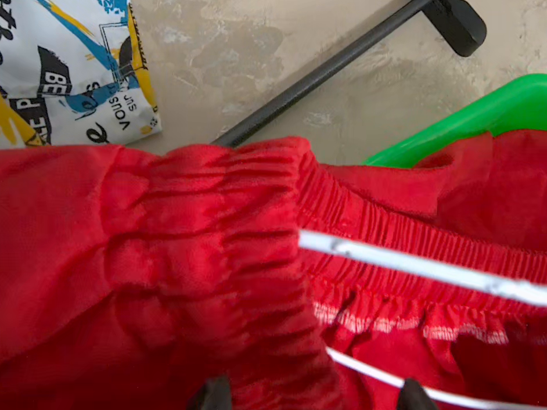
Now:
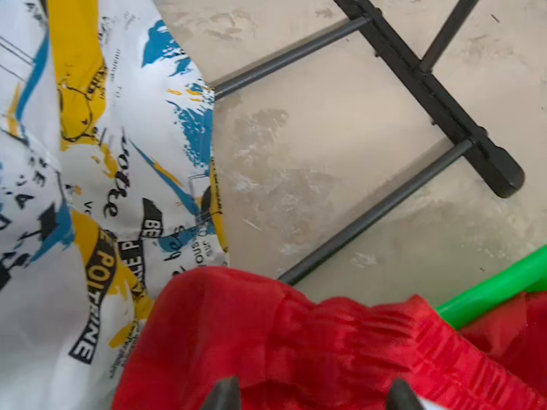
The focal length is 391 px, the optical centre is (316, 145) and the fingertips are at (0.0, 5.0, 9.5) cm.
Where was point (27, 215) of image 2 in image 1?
out of view
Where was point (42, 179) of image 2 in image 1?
out of view
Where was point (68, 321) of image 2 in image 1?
out of view
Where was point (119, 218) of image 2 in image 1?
[6, 68]
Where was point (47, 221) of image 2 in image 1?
out of view
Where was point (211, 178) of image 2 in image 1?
[130, 28]
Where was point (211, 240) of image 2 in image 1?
[135, 94]
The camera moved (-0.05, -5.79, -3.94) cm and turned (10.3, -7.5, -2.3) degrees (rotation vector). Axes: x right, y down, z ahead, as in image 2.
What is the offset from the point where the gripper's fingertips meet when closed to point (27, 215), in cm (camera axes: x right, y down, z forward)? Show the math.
Same point in image 1: out of view, so can't triangulate
Depth ≈ 16.5 cm
Right of the camera ≈ -12.2 cm
Down from the camera ≈ 2.8 cm
Offset = (right, down, depth) - fingertips = (-12.2, 2.8, 16.5) - (0.0, 5.0, 9.5) = (-12.2, -2.2, 7.0) cm
Between the fingers? no
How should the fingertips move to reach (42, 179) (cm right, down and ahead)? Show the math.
Same point in image 1: out of view, so can't triangulate
Depth ≈ 16.8 cm
Right of the camera = (x - centre x) * depth / focal length = (42 - 316) * 16.8 / 391 = -11.8 cm
Down from the camera = (y - centre y) * depth / focal length = (179 - 145) * 16.8 / 391 = 1.5 cm
Offset = (right, down, depth) - fingertips = (-11.8, 1.5, 16.8) - (0.0, 5.0, 9.5) = (-11.8, -3.5, 7.3) cm
Between the fingers? no
